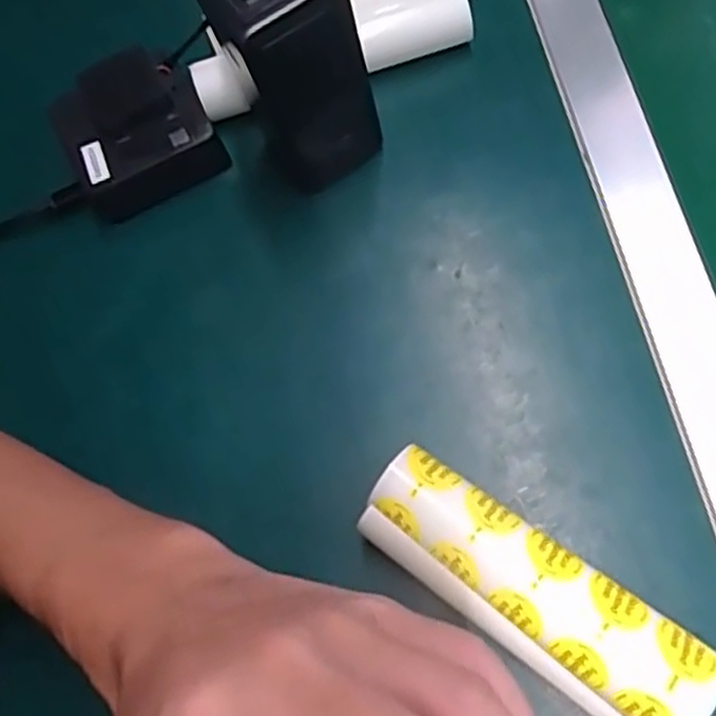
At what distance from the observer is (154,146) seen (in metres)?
0.416

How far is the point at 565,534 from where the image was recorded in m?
0.356

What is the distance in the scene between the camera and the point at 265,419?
15.87 inches

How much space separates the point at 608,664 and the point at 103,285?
32.0 centimetres

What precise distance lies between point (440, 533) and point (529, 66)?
27.5 cm

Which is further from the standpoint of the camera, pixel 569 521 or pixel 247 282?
pixel 247 282

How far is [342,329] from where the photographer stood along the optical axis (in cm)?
41.5

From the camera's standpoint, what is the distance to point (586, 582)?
31.7cm

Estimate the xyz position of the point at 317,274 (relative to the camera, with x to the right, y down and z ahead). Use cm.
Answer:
(-2.2, -4.7, 42.6)

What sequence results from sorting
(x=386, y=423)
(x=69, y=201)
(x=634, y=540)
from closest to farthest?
(x=634, y=540) → (x=386, y=423) → (x=69, y=201)

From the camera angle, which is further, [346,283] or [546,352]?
[346,283]

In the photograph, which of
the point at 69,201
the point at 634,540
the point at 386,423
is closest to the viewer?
the point at 634,540

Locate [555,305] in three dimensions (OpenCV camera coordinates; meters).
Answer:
(0.104, -0.028, 0.390)

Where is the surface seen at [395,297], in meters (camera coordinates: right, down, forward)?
(0.021, -0.033, 0.410)

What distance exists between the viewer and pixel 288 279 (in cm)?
42.9

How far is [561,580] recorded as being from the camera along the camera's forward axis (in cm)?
31.6

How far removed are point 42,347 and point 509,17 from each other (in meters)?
0.331

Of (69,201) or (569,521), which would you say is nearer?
(569,521)

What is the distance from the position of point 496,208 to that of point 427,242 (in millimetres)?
44

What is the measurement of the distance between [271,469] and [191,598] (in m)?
0.156

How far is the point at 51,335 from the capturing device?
427 mm

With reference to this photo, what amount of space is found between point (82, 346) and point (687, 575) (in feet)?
1.077

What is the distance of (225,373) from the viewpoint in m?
0.412
